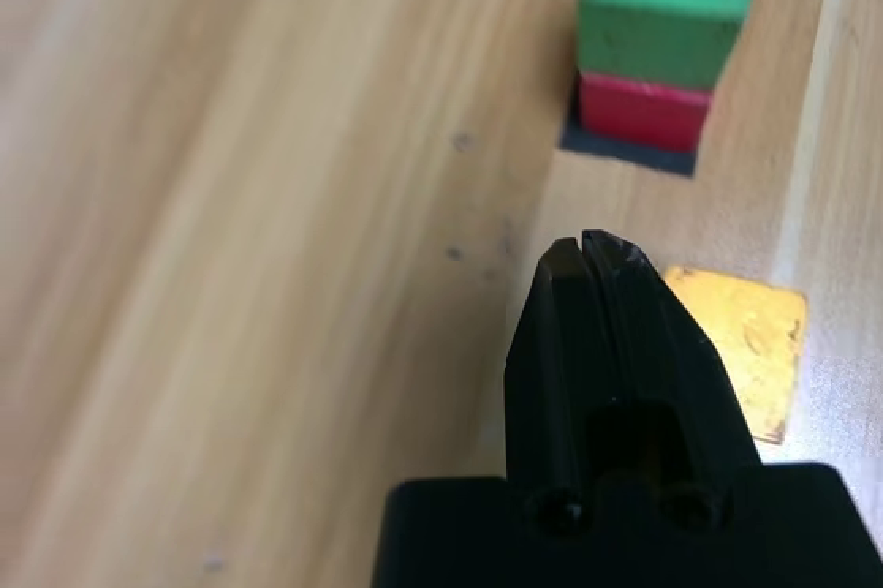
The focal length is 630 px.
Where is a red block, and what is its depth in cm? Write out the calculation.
Location: (662, 117)
Edge pixels: (580, 104), (703, 123)
Apparent span = √((703 − 580)² + (123 − 104)²) = 124 px
True span ≈ 4.0 cm
Depth = focal length × true span ÷ apparent span = 630 × 4.0 ÷ 124 = 20.3 cm
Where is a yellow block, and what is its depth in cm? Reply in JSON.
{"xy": [754, 323], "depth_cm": 16.7}
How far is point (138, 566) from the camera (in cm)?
20.0
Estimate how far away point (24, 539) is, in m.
0.206
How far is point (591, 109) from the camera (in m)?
0.209
